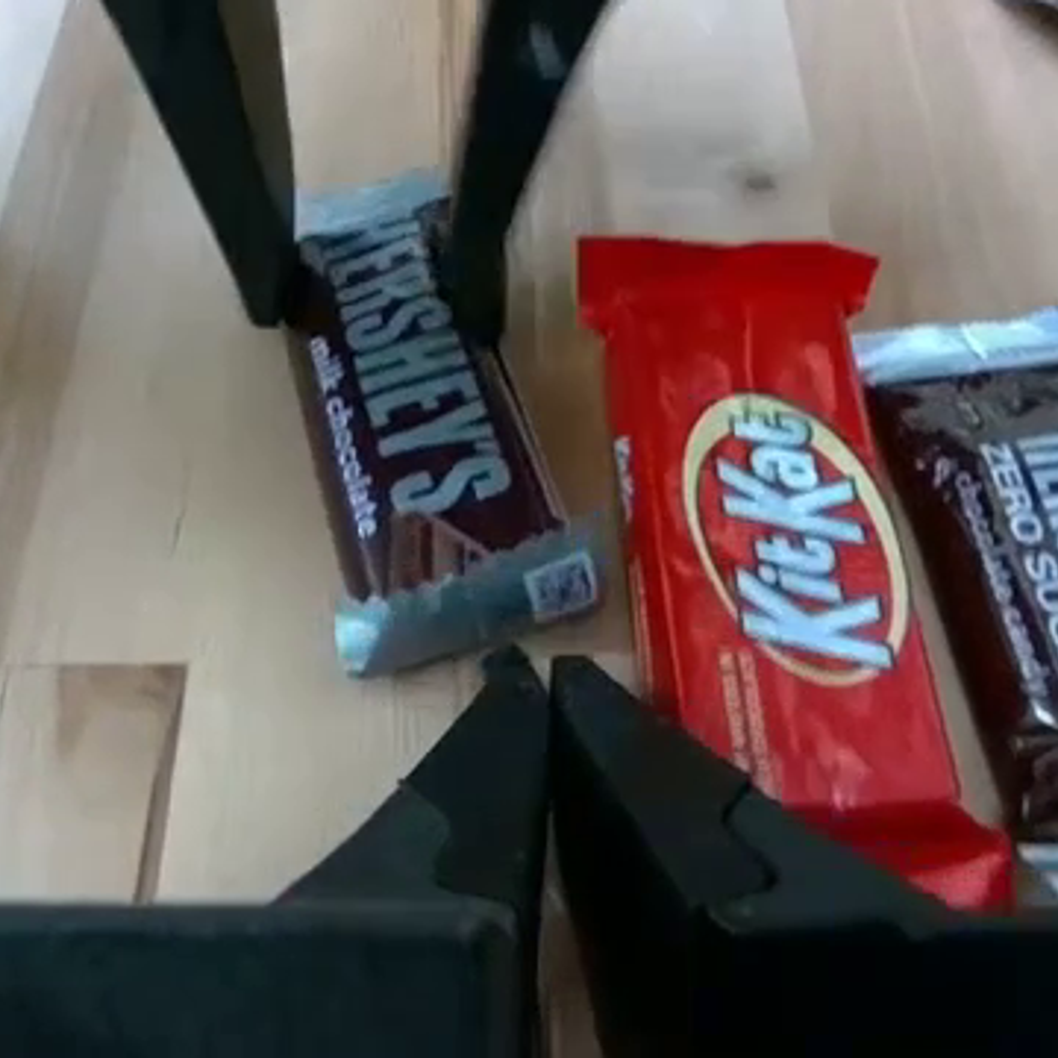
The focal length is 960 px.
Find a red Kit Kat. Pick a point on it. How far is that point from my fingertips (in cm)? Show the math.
Where the fingertips would meet: at (549, 704), depth ~ 11.0 cm
Red Kit Kat: at (768, 577), depth ~ 10.4 cm
Forward = object depth - fingertip depth = 10.4 - 11.0 = -0.6 cm
Right of the fingertips ~ 2.3 cm
Down from the fingertips ~ -1.5 cm
Straight-line distance = sqrt(forward**2 + right**2 + down**2) = sqrt((-0.6)**2 + 2.3**2 + (-1.5)**2) = 2.8 cm
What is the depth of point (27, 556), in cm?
12.2
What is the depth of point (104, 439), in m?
0.13
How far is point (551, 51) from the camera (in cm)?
10.7
